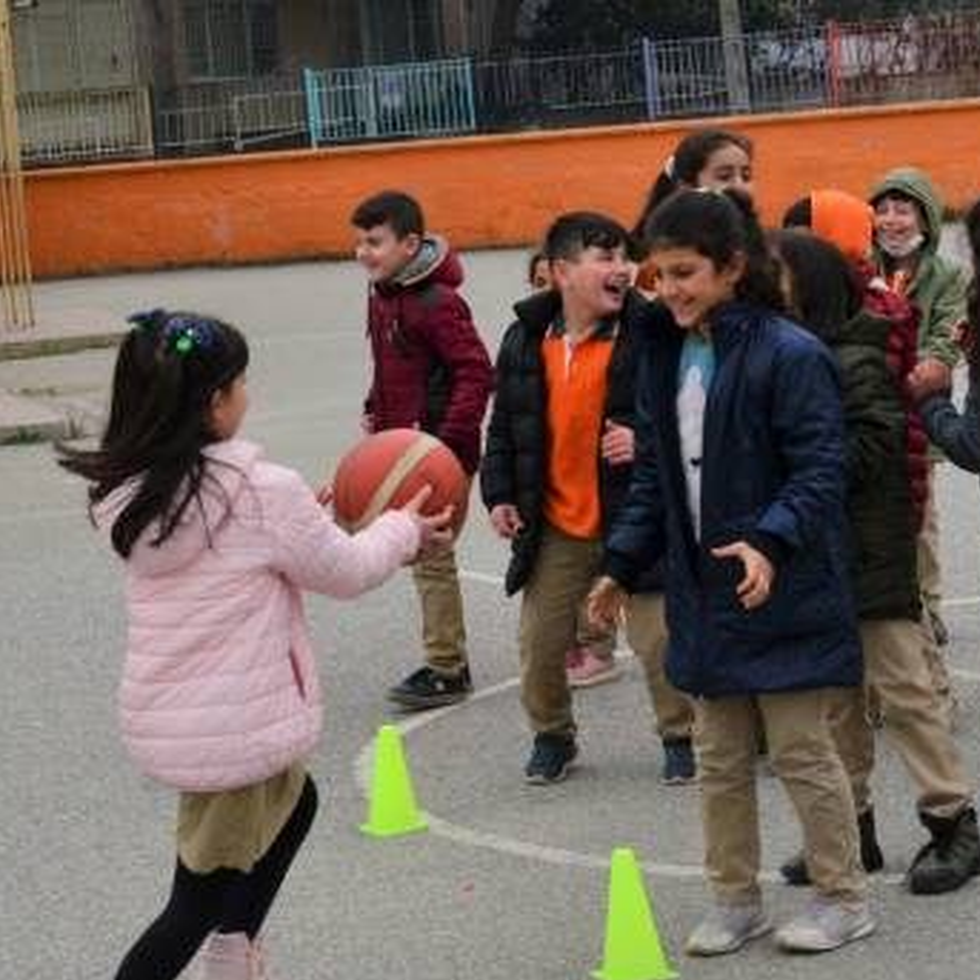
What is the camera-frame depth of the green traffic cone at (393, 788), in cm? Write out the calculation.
Opposite edges: (382, 725), (411, 834)
Physical span across the view ≈ 31.3 cm
Span in pixels = √((411 - 382)² + (834 - 725)²) = 113 px
Focal length ≈ 2710 px
Distance from the camera = focal length × physical span / span in pixels = 2710 × 31.3 / 113 = 750.6 cm
